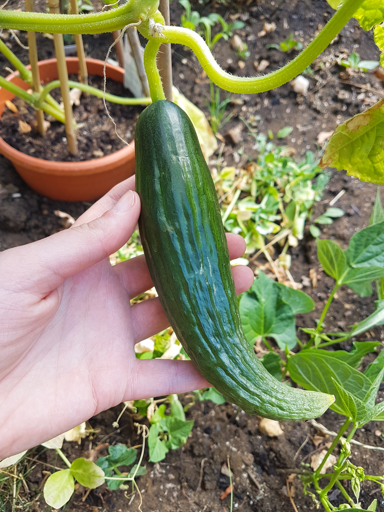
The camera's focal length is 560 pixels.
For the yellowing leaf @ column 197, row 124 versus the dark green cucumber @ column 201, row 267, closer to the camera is the dark green cucumber.
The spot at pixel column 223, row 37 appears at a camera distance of 59.4cm.
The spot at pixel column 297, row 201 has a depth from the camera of 48.4cm.
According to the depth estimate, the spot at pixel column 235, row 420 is 40.1cm from the camera.
